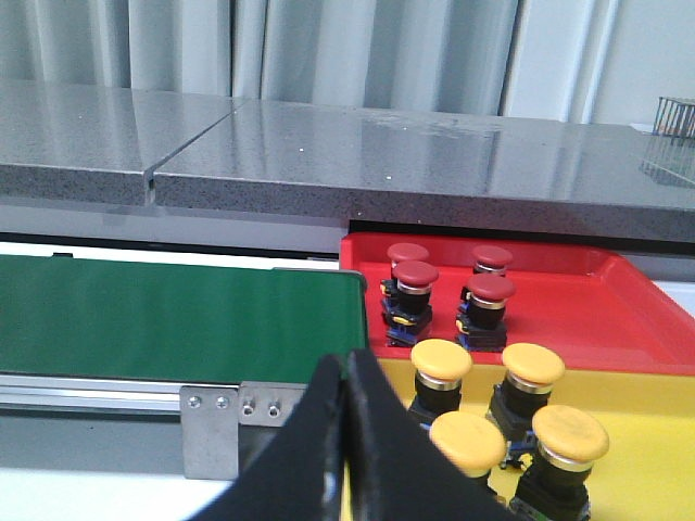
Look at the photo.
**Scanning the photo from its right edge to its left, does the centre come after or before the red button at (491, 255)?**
after

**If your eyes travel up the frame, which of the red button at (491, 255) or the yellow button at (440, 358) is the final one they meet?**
the red button

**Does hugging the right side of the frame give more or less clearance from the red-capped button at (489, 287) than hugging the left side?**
less

